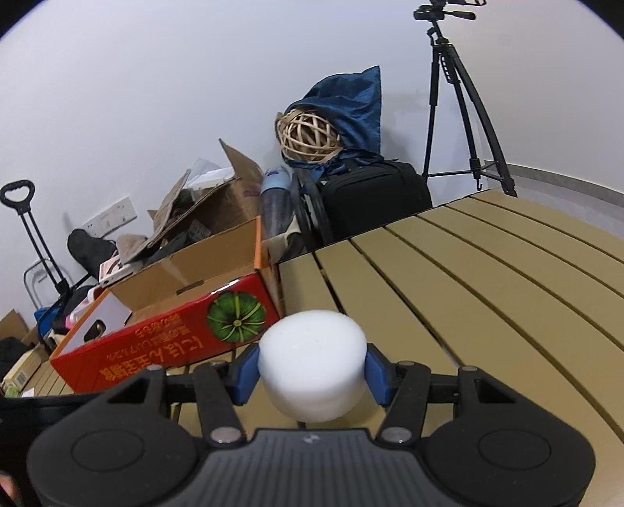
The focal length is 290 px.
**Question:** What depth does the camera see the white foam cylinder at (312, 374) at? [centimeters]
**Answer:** Around 11.4 centimeters.

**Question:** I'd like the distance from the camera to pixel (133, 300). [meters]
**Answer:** Somewhere near 0.474 meters.

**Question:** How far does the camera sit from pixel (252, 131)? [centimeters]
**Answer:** Maybe 87.3 centimeters.

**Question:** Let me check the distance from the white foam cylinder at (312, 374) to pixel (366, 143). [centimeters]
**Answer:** Just about 77.1 centimeters.

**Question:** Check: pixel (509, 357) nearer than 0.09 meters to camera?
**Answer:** No.

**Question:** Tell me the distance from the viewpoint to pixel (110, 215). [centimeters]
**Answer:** Looks like 88.5 centimeters.

